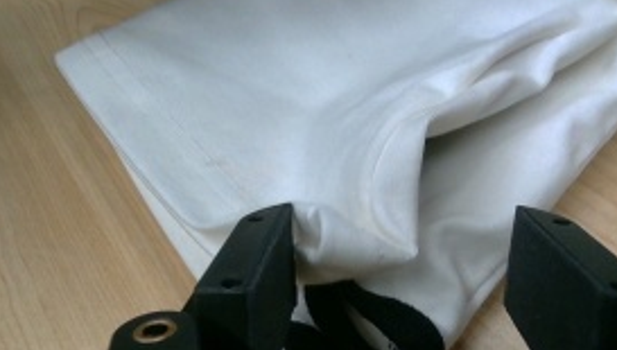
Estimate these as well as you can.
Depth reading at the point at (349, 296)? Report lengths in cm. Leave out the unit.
9.7

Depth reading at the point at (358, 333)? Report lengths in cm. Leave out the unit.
9.5

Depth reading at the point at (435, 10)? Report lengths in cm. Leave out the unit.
19.2

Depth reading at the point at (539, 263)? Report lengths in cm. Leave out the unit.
8.0

